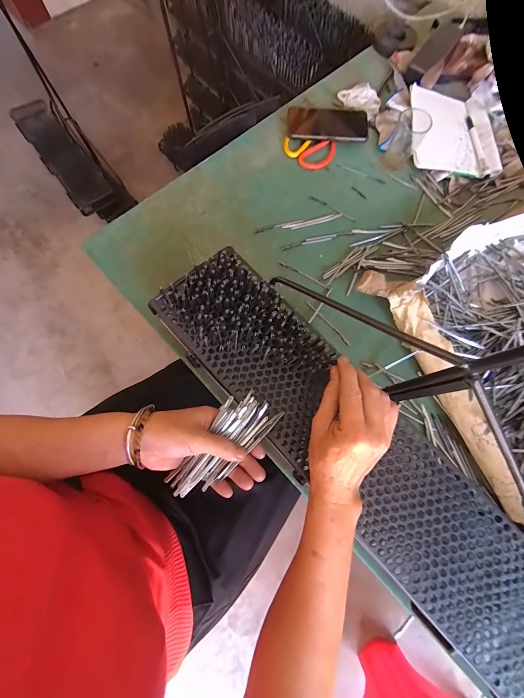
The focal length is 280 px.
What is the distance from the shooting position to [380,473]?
12.81 inches

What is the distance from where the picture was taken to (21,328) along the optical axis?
1113 mm

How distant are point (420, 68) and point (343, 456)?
2.687ft

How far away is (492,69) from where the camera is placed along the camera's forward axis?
618 mm

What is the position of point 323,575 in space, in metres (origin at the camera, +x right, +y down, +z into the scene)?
(0.055, 0.203, 0.249)

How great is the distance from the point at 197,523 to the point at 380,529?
257 mm

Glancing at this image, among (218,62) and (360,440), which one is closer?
(360,440)

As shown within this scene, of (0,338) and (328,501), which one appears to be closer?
(328,501)

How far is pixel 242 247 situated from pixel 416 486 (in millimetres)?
448

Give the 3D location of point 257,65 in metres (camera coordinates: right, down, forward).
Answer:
(-0.014, -0.848, 0.833)

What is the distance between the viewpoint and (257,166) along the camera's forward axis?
1.812ft

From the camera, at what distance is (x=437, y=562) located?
0.303 meters

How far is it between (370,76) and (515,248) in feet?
1.712

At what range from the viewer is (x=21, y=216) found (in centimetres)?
137.1

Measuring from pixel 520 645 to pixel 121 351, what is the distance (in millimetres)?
1166

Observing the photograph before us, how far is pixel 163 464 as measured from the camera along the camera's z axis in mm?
297

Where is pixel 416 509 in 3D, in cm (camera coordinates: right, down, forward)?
(17.5, 18.2, 31.6)

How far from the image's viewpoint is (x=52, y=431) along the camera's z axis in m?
0.282

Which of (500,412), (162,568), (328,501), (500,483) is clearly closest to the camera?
(328,501)

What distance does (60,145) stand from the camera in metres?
1.161

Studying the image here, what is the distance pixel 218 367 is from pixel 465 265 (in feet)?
1.585

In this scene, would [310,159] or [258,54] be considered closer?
[310,159]

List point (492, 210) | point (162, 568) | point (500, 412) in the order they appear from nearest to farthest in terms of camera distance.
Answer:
1. point (162, 568)
2. point (500, 412)
3. point (492, 210)
